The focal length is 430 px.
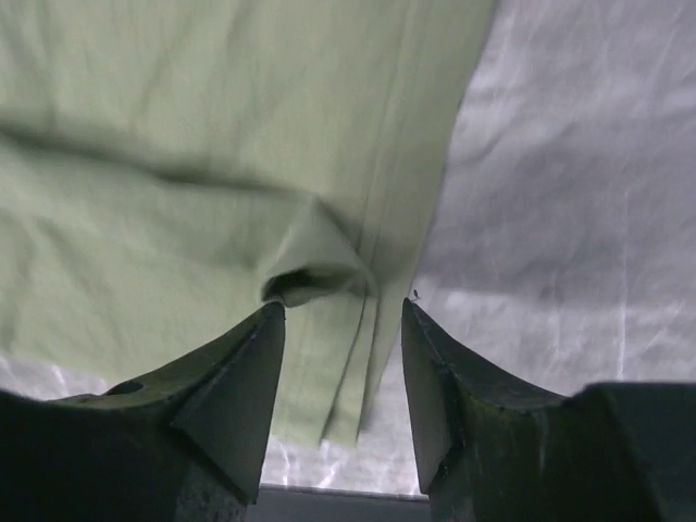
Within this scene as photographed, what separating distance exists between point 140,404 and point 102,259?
0.498 feet

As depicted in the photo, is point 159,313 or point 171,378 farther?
point 159,313

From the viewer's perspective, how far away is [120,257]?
18.5cm

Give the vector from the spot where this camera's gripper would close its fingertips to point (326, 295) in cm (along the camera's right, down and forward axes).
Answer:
(-0.6, -0.4, 1.8)

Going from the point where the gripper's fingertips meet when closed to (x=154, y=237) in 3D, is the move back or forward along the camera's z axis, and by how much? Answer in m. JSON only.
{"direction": "forward", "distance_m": 0.026}

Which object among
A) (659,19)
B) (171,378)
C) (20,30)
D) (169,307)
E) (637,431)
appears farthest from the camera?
(169,307)

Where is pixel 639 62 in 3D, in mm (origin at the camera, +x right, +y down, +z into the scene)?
(77, -53, 114)

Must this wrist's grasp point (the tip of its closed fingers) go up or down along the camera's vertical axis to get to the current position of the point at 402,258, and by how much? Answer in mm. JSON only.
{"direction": "up", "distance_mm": 19}

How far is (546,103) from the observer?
124 mm

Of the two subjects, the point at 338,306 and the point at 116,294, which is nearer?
the point at 338,306

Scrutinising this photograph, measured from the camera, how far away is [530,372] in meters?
0.174

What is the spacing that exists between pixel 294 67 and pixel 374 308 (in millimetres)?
92

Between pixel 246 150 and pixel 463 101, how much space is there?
0.074 meters

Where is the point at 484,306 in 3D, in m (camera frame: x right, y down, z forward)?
(0.049, 0.018, 0.162)

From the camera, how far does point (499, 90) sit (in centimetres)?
12.4

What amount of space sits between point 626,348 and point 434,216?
9.0 cm

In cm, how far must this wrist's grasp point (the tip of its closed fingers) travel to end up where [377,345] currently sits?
3.9

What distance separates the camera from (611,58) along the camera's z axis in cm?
11.5

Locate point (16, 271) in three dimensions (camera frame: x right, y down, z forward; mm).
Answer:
(-163, 6, 203)

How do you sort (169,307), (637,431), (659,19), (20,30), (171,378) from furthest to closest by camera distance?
(169,307) → (20,30) → (659,19) → (171,378) → (637,431)

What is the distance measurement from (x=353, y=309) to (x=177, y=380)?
97mm

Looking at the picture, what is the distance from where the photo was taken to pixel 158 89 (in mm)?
144

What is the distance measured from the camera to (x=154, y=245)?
0.582 feet

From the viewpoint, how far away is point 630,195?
13.2 cm

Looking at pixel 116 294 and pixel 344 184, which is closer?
pixel 344 184

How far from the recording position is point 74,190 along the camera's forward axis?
0.171 meters

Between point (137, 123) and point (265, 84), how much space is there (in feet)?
0.173
